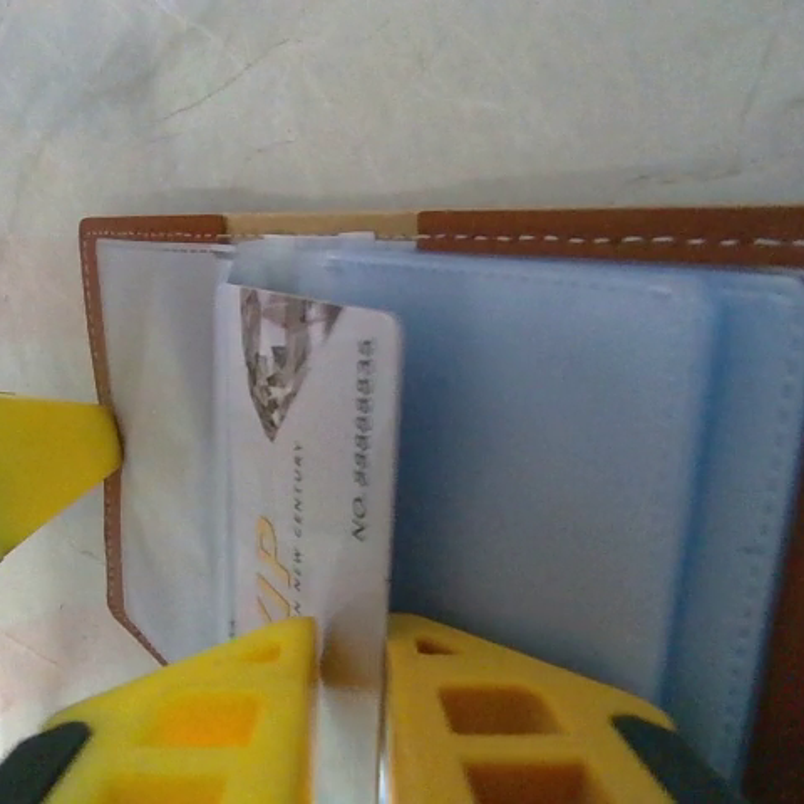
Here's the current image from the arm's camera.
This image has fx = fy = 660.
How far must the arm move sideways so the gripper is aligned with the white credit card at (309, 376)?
Lining my fingers up with the white credit card at (309, 376) takes a sideways move of 0.006 metres to the left.
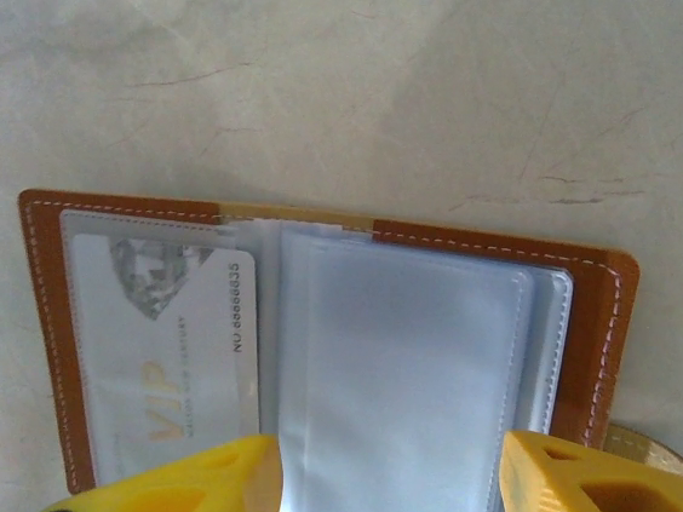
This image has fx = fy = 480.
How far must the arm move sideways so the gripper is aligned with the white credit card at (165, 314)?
Lining my fingers up with the white credit card at (165, 314) takes a sideways move of 0.061 metres to the left.
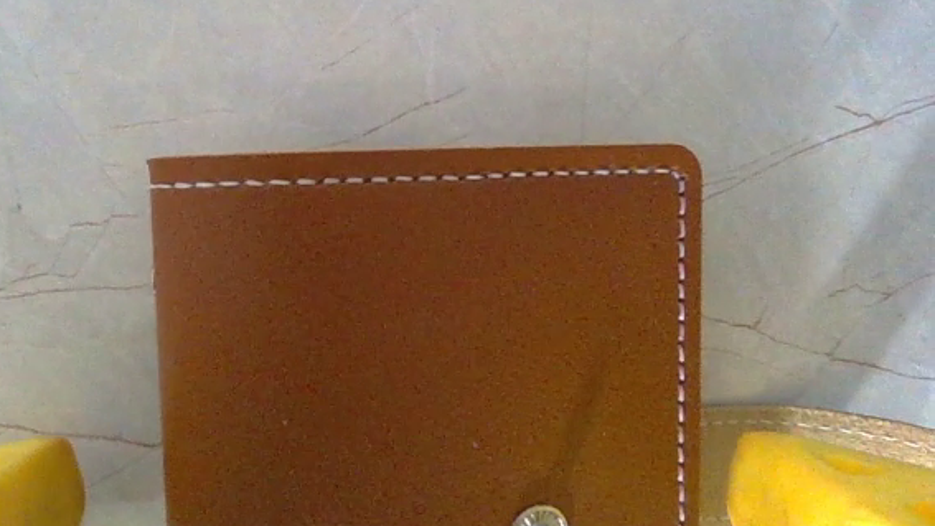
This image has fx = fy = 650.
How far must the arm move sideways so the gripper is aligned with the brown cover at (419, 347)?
Lining my fingers up with the brown cover at (419, 347) takes a sideways move of 0.002 metres to the right.
